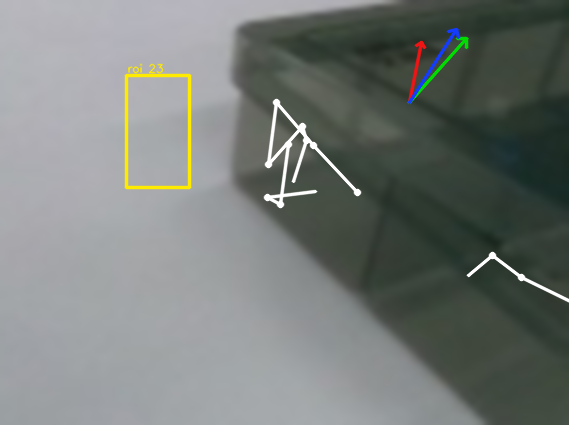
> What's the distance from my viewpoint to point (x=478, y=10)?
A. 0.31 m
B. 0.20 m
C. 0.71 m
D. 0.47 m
A. 0.31 m
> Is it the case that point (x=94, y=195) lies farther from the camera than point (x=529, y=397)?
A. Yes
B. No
A. Yes
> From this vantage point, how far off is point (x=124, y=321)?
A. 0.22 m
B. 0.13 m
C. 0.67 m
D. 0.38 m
A. 0.22 m
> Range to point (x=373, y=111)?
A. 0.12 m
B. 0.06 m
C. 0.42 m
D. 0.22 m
D. 0.22 m
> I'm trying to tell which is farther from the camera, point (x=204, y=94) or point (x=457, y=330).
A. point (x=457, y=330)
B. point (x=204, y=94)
B. point (x=204, y=94)
